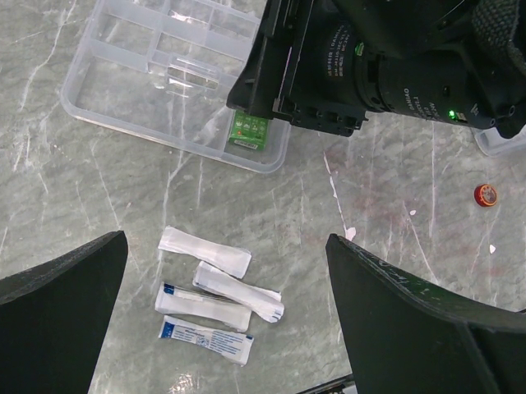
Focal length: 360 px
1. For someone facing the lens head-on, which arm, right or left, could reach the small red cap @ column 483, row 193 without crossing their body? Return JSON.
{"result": "left"}
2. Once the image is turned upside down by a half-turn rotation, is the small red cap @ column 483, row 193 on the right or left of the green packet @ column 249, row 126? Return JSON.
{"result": "left"}
